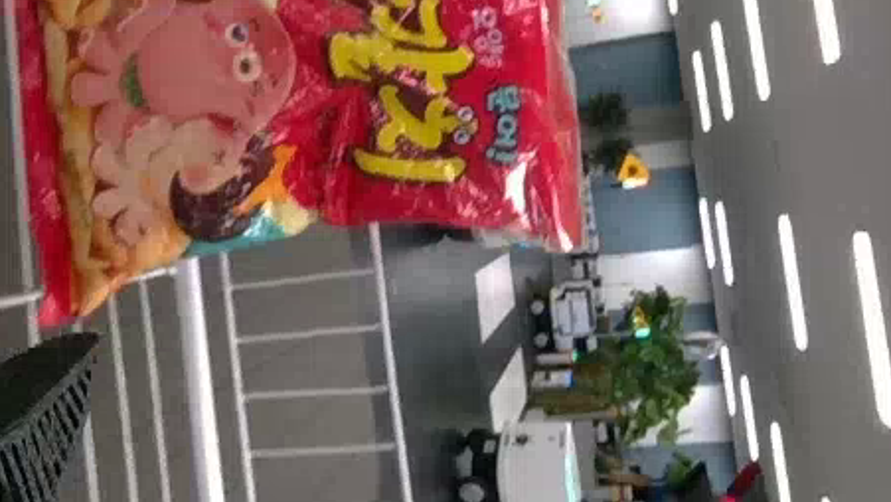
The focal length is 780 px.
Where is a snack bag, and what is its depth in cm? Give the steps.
Location: (281, 58)
Edges: (24, 115), (560, 37)
Apparent span = sqrt((560 - 24)^2 + (115 - 37)^2) = 542 px
Physical span ≈ 20.7 cm
Distance from the camera = focal length * physical span / apparent span = 780 * 20.7 / 542 = 29.8 cm
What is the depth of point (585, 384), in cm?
815.8
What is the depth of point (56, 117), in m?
0.28
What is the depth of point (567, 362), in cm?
850.0
